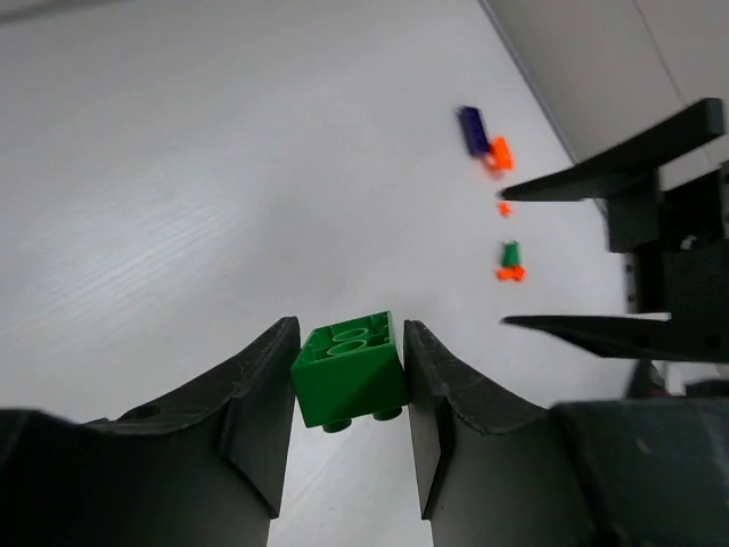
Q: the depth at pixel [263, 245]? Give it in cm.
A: 37.1 cm
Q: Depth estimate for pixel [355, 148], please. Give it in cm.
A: 45.4 cm
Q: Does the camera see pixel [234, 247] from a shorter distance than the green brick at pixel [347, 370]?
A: no
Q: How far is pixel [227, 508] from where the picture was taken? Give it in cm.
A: 4.1 cm
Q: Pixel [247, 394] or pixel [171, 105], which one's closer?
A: pixel [247, 394]
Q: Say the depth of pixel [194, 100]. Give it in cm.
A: 36.3 cm
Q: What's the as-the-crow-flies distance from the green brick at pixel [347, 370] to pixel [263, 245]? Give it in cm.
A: 28.4 cm
